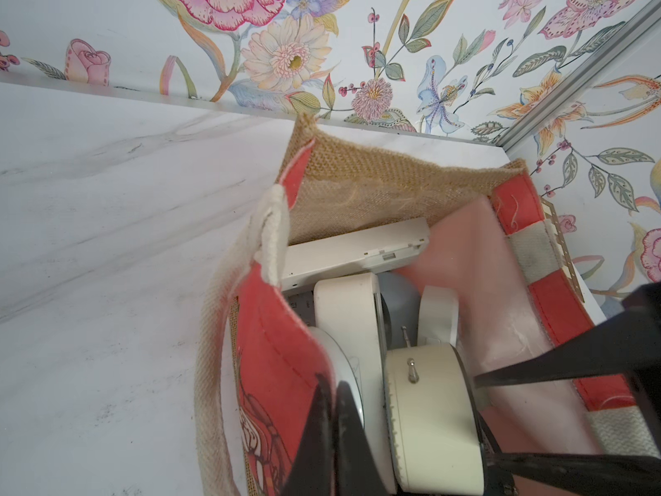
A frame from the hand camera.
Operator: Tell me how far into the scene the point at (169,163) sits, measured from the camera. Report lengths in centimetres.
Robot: 35.7 centimetres
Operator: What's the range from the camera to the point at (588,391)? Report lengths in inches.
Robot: 6.9 inches
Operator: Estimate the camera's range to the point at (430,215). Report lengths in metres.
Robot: 0.233 metres
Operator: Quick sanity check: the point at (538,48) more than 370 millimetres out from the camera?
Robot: Yep
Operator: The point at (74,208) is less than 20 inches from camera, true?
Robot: Yep
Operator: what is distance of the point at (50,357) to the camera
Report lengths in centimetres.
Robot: 24.3 centimetres
